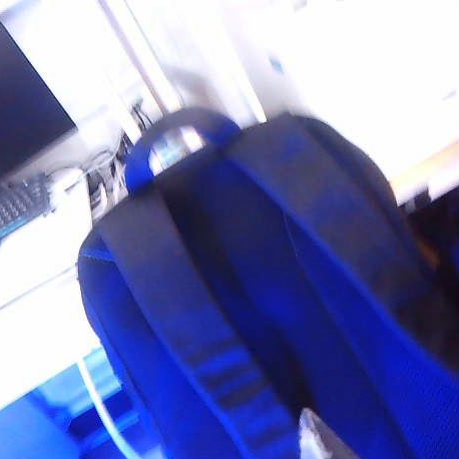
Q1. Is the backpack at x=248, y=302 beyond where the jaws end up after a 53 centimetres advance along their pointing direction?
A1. nope

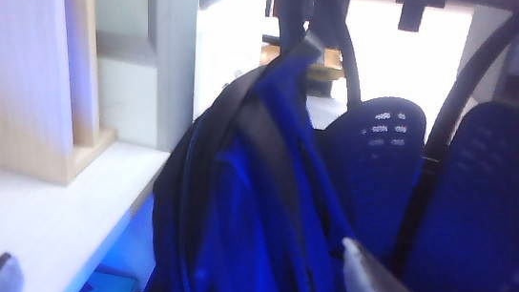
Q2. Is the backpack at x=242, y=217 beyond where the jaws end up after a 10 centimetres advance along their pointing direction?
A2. yep

